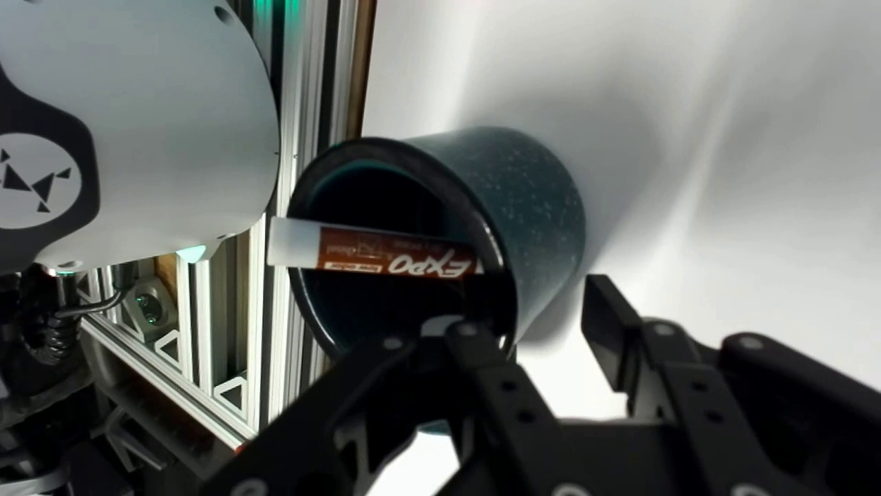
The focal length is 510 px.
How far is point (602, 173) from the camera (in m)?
0.22
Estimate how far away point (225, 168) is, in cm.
24.8
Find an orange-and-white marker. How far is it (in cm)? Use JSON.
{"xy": [310, 245], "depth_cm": 18.5}
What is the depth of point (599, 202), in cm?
22.6
